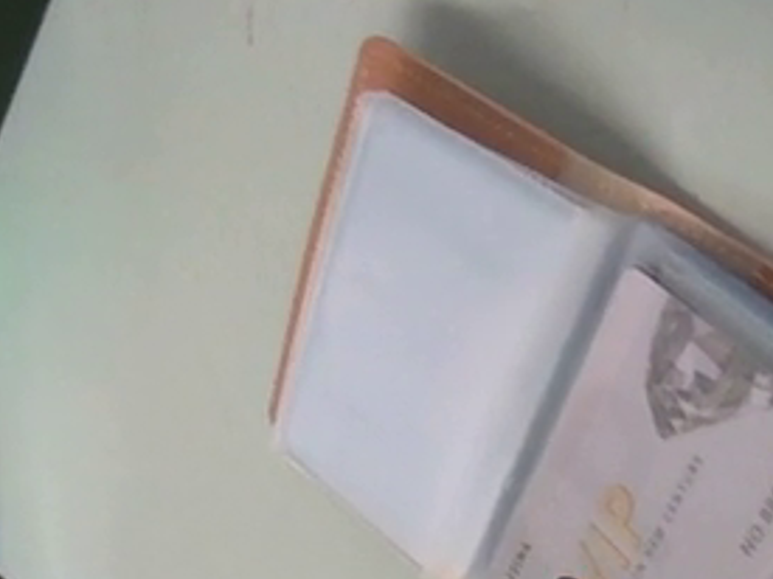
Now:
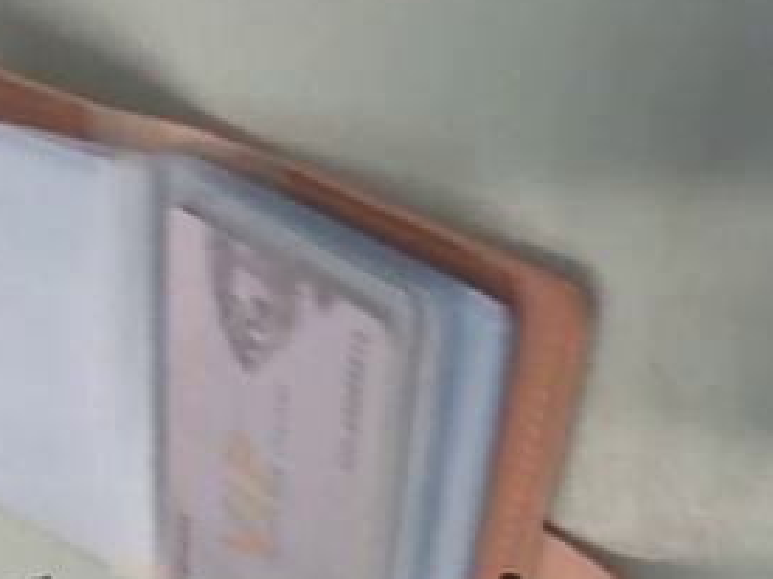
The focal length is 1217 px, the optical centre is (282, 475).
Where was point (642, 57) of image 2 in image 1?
out of view
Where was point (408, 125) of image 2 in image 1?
out of view
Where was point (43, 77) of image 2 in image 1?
[508, 110]
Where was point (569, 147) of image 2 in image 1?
out of view
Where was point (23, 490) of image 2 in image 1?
[356, 476]
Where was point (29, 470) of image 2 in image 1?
[370, 460]
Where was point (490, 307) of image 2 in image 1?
out of view
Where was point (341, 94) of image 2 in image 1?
out of view
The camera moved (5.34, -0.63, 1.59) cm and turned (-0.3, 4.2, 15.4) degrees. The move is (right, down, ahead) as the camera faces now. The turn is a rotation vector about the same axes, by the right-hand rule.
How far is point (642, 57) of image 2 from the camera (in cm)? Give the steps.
In image 1: out of view, so can't triangulate
Estimated depth ≈ 14.8 cm
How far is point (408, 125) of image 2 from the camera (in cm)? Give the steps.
In image 1: out of view, so can't triangulate
Estimated depth ≈ 17.7 cm
